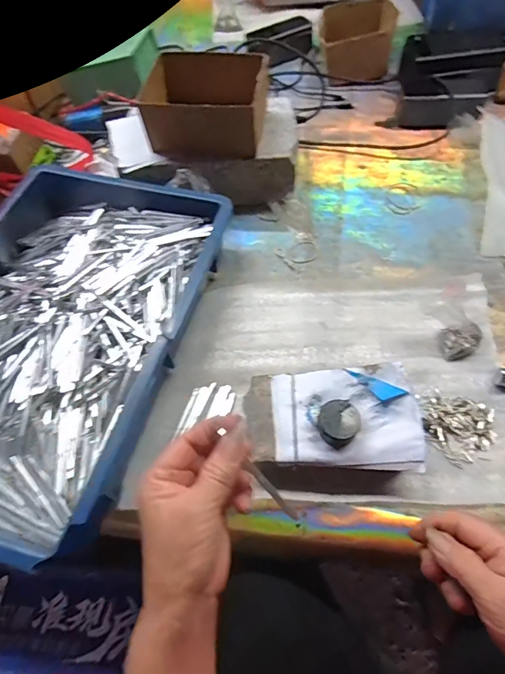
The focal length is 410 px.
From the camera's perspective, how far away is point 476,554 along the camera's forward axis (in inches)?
11.15

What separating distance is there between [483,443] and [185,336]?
0.343 meters

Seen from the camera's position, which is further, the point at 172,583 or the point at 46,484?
the point at 46,484

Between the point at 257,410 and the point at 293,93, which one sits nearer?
the point at 257,410

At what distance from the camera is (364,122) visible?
679 mm

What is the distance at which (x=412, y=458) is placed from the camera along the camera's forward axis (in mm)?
372

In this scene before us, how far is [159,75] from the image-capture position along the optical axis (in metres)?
0.539

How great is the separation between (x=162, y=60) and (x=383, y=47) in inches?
15.49

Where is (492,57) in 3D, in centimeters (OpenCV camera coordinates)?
(38.1, -44.3, 65.0)

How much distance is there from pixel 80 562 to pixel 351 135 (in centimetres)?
78.8

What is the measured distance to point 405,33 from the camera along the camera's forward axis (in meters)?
0.865

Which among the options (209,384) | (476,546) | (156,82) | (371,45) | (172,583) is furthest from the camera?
(371,45)

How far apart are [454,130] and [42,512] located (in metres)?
0.746

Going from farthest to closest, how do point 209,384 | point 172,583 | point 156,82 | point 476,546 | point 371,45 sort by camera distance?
point 371,45 → point 156,82 → point 209,384 → point 476,546 → point 172,583

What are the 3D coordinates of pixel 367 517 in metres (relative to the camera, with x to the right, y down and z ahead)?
(0.110, 0.172, 0.392)

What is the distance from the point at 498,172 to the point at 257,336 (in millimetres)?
401

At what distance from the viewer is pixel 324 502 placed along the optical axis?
1.293ft

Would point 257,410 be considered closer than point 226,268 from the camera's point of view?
Yes

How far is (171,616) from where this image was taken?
9.16 inches

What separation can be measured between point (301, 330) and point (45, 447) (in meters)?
0.295

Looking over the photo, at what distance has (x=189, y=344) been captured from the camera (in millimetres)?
487

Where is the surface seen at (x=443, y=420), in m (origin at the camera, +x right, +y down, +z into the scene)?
(0.200, 0.088, 0.428)

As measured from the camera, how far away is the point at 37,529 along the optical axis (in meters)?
0.356
